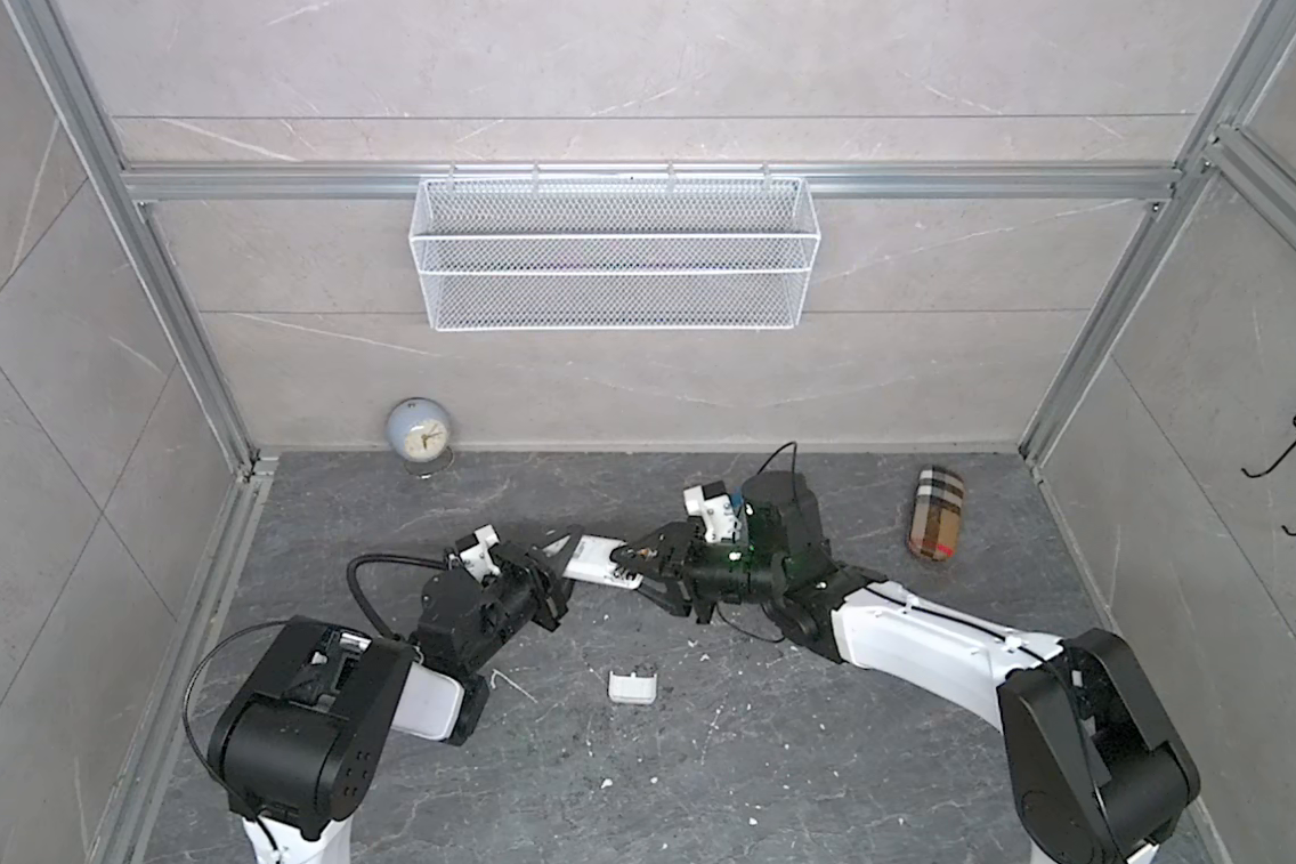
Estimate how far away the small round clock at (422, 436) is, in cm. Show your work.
Actual size ≈ 12.0 cm
Edge pixels: (399, 400), (446, 472)
Size in the image = √((446 − 399)² + (472 − 400)²) = 86 px
Focal length ≈ 830 px
Depth = focal length × actual size / size in the image = 830 × 12.0 / 86 = 115.8 cm
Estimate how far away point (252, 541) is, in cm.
113.5
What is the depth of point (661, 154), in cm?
92.8
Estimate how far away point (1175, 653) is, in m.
0.995
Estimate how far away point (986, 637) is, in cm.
57.6
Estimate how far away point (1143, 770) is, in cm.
51.1
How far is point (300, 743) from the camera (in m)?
0.531
